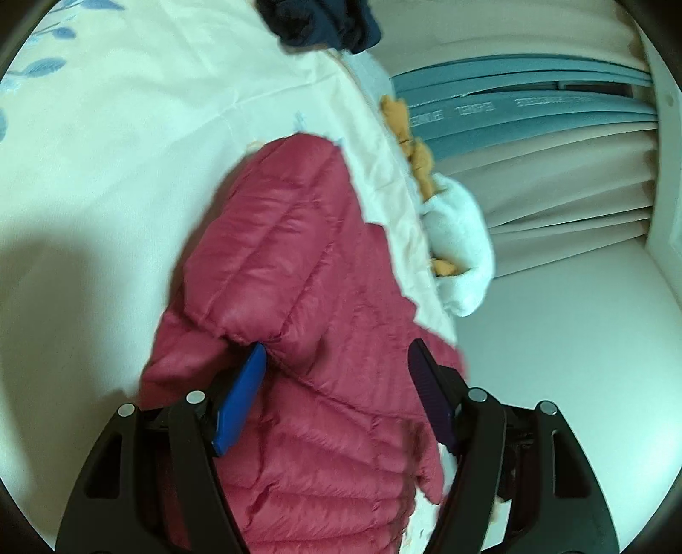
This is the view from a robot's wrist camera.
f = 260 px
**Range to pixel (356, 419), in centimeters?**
Pixel (356, 419) sits about 19.1 cm away.

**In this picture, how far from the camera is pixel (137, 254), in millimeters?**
Estimated at 93 mm.

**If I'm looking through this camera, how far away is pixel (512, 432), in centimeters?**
Close to 6.1 cm.

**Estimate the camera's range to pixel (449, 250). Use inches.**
I'd say 29.2 in.

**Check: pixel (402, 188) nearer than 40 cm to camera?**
Nope

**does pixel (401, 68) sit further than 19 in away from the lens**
Yep

